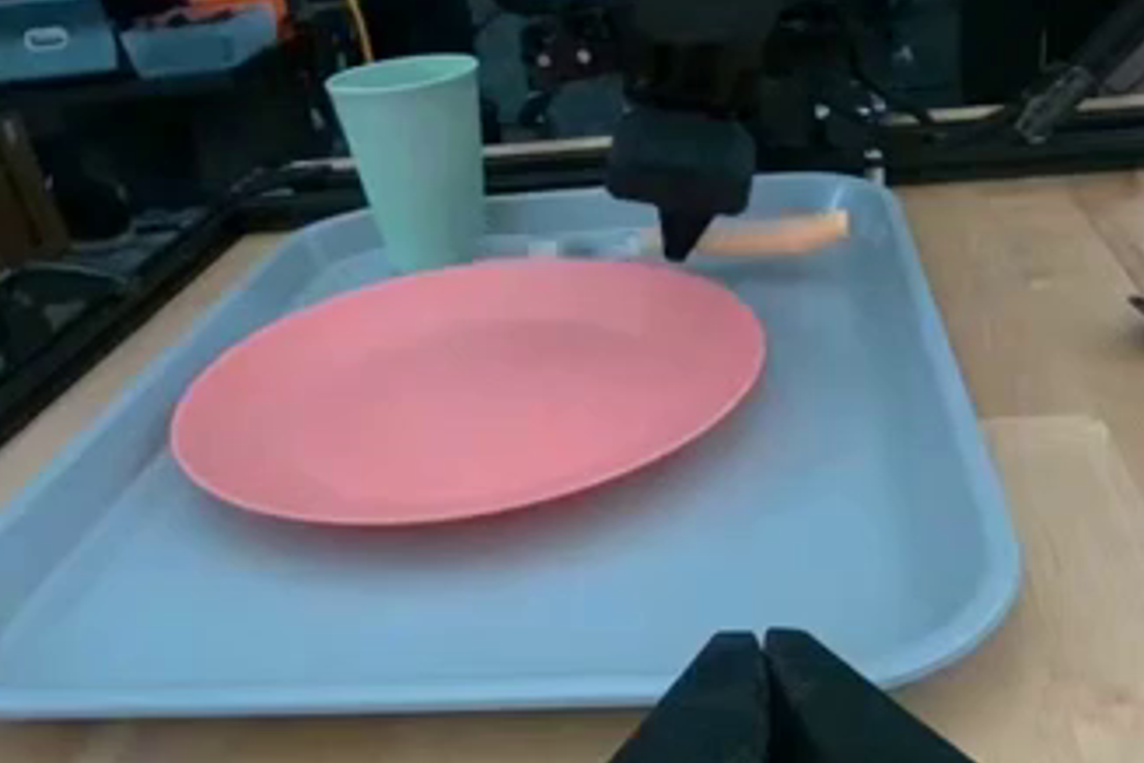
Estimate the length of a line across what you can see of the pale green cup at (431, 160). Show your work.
Physical size ≈ 6.6 cm
Opposite edges: (359, 172), (480, 152)
Size in pixels = √((480 − 359)² + (172 − 152)²) = 123 px
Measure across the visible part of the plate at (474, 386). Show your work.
Physical size ≈ 23.9 cm
Opposite edges: (172, 450), (759, 333)
Size in pixels = √((759 − 172)² + (450 − 333)²) = 599 px
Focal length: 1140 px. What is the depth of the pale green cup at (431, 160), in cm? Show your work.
Depth = focal length × physical size / size in pixels = 1140 × 6.6 / 123 = 61.2 cm
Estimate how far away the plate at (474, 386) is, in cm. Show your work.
Depth = focal length × physical size / size in pixels = 1140 × 23.9 / 599 = 45.5 cm
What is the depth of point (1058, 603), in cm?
34.5
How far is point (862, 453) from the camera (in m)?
0.427
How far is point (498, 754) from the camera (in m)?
0.313
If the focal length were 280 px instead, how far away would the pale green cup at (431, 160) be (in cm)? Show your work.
Depth = focal length × physical size / size in pixels = 280 × 6.6 / 123 = 15.0 cm
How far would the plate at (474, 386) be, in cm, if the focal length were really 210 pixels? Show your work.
Depth = focal length × physical size / size in pixels = 210 × 23.9 / 599 = 8.4 cm
